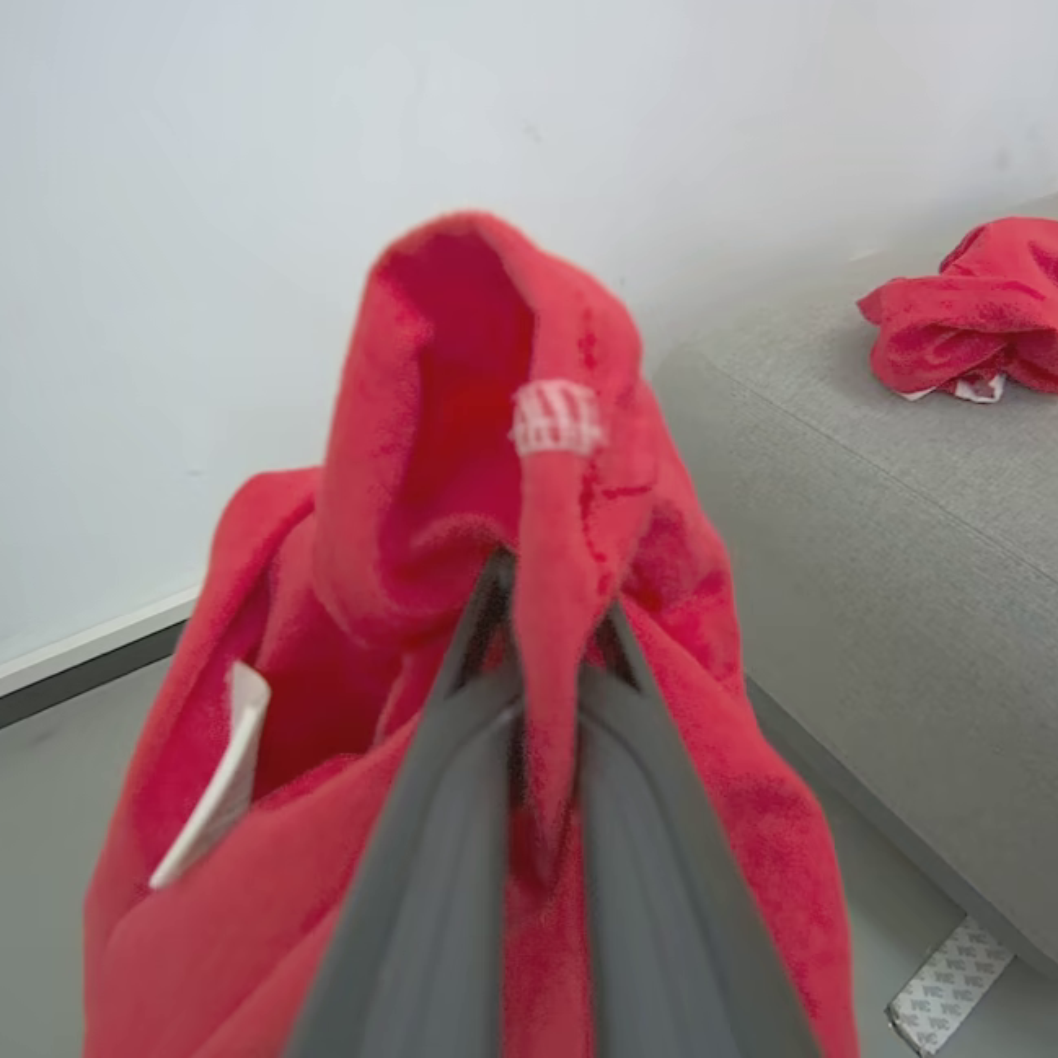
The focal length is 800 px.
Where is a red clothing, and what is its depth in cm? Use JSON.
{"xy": [974, 321], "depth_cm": 49.0}
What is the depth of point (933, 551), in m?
0.494
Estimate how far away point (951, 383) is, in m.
0.536
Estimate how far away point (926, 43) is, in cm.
92.6
